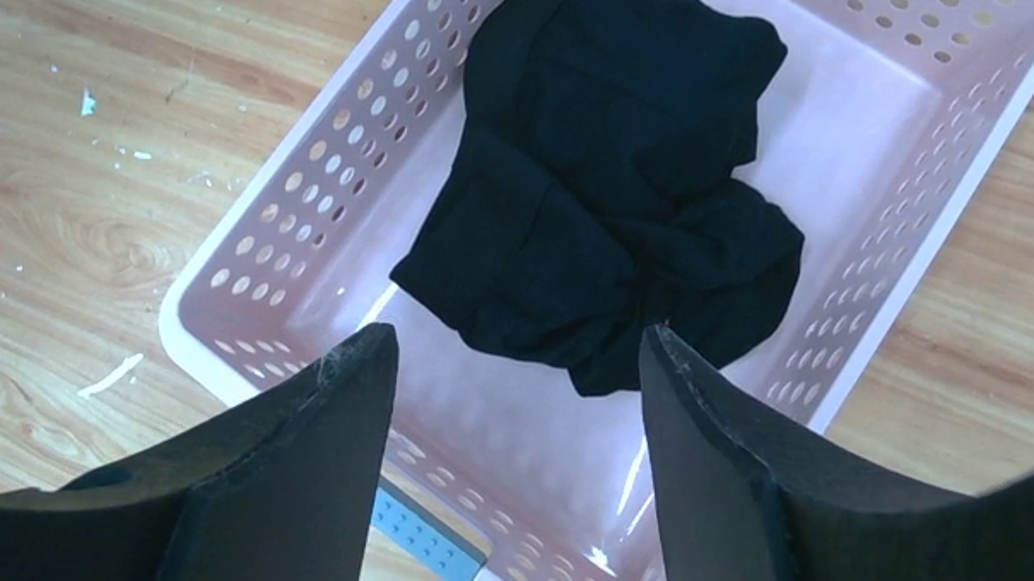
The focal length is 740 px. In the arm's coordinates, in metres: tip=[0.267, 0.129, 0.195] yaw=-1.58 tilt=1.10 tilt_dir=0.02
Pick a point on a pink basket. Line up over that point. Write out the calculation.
Pink basket: pixel (949, 46)
Where the gripper would land: (557, 383)
Error right in the picture ≈ 0.170 m
Error up in the picture ≈ 0.139 m
Picture right, in the arm's axes = (cos(yaw), sin(yaw)) = (cos(-1.58), sin(-1.58)) = (-0.009, -1.000)
Picture up, in the arm's axes = (-sin(yaw), cos(yaw)) = (1.000, -0.009)
Move = error right × picture right + error up × picture up = 0.170 × (-0.009, -1.000) + 0.139 × (1.000, -0.009) = (0.137, -0.171) m
Target = tip + move = (0.267, 0.129) + (0.137, -0.171) = (0.404, -0.042) m
Distance to move = √(0.137² + (-0.171)²) = 0.219 m
Lined up to begin with (within 0.02 m)? 0.219 ≥ 0.02, so no
